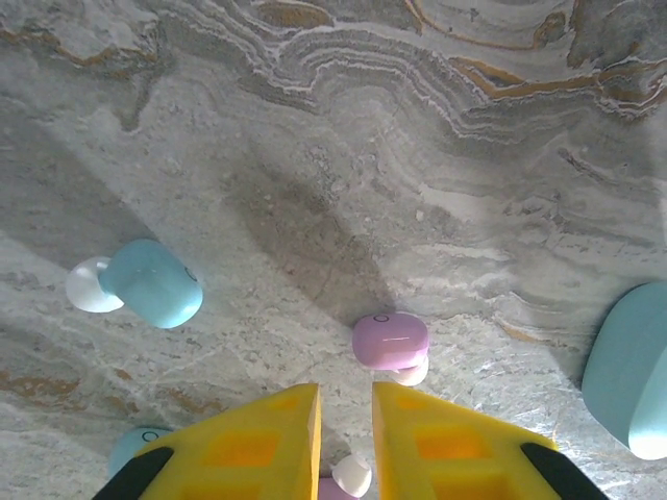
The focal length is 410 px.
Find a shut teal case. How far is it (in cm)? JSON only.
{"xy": [631, 370], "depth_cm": 12.8}
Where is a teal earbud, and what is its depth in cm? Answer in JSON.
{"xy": [154, 281], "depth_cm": 8.6}
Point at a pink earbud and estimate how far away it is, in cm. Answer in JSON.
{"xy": [354, 476], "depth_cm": 13.4}
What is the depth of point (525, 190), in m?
0.117
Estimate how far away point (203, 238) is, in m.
0.099
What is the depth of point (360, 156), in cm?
10.1
